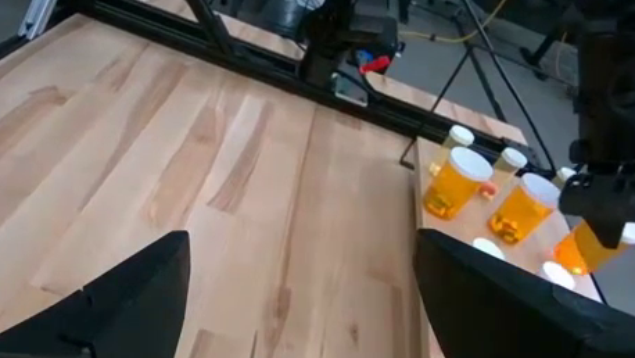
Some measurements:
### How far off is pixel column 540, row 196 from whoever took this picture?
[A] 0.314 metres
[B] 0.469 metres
B

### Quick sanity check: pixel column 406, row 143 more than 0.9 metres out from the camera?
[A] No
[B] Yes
A

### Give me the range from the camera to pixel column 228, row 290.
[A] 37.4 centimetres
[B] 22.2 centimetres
A

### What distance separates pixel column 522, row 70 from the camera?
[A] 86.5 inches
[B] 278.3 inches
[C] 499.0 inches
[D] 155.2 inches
D

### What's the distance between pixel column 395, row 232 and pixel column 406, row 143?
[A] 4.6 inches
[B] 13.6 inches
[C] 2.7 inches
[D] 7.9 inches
D

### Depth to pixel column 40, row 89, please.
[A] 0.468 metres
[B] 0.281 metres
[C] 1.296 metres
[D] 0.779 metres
A

